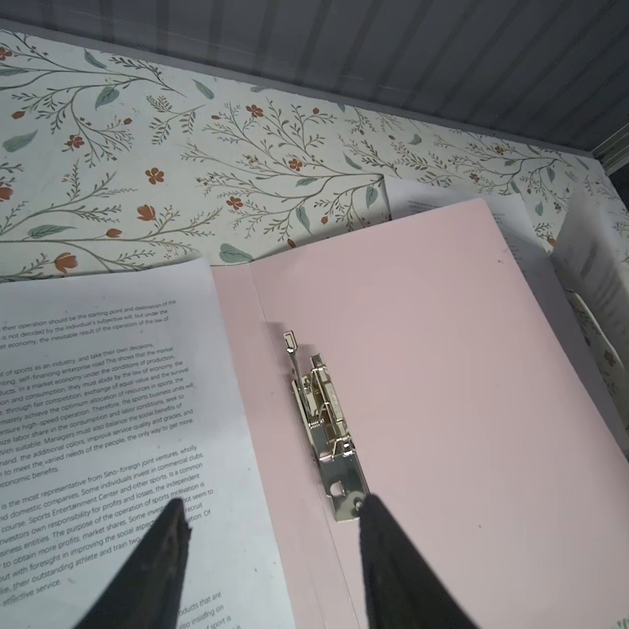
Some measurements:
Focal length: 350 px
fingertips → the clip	17.2cm
